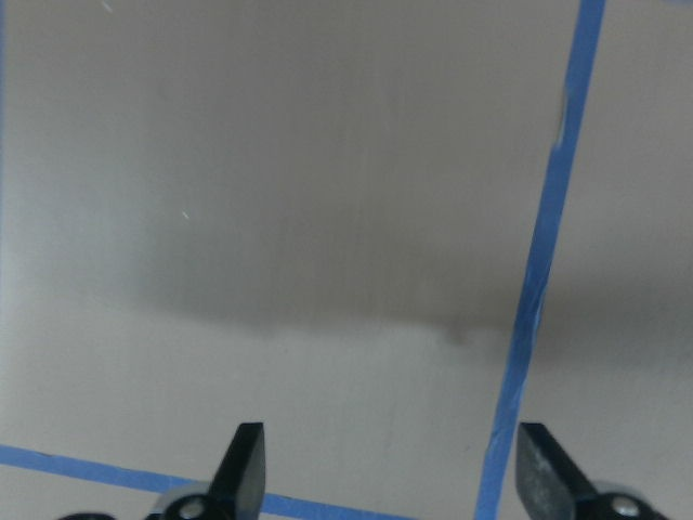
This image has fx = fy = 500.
Estimate the distance from the camera to the point at column 80, row 314.
=> 9.2 inches
Say whether the point at column 300, row 43 is located less than 10 inches from the camera that shot this. Return a boolean.
=> True
What's the distance to the point at column 586, row 353 from the camera position?
=> 8.9 inches
